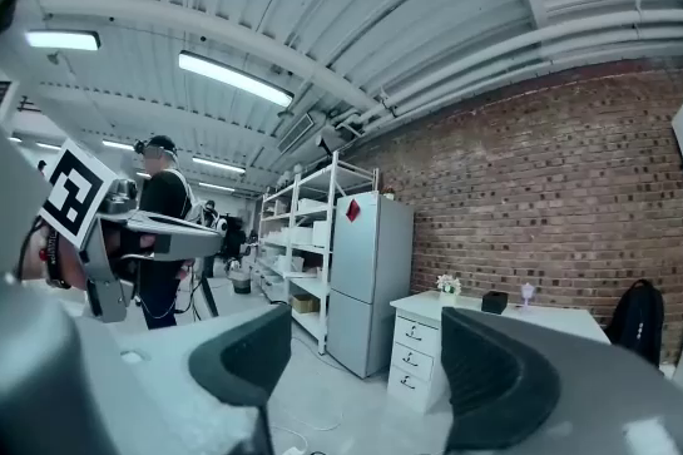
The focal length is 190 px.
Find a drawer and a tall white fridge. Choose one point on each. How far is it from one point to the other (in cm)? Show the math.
Drawer: pixel (412, 361), depth ~ 105.6 cm
Tall white fridge: pixel (374, 235), depth ~ 140.7 cm
Gap across the image ~ 85.1 cm
Depth gap = 140.7 - 105.6 = 35.1 cm
Total distance = sqrt(gap across the image**2 + depth gap**2) = sqrt(85.1**2 + 35.1**2) = 92.1 cm
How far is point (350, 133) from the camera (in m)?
2.459
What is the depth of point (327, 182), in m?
2.346
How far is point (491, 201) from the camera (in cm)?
132.4
